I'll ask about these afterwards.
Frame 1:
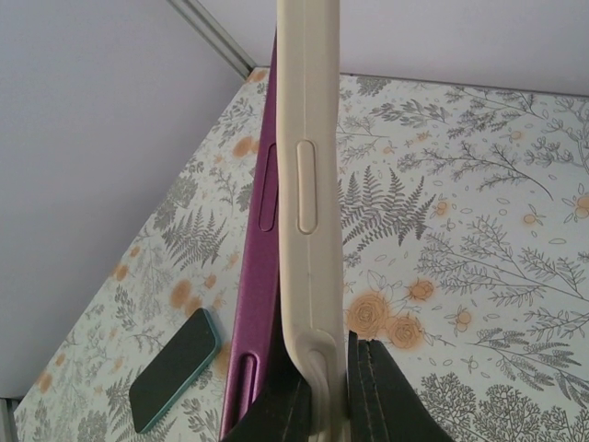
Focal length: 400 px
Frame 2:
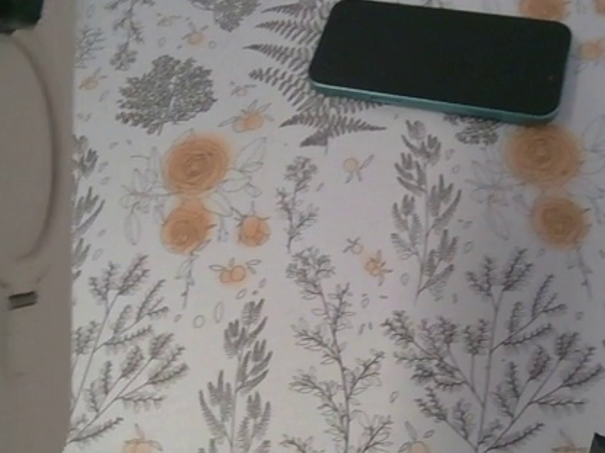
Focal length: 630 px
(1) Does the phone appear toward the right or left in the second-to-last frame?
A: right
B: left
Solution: B
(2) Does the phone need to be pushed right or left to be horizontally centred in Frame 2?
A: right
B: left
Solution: B
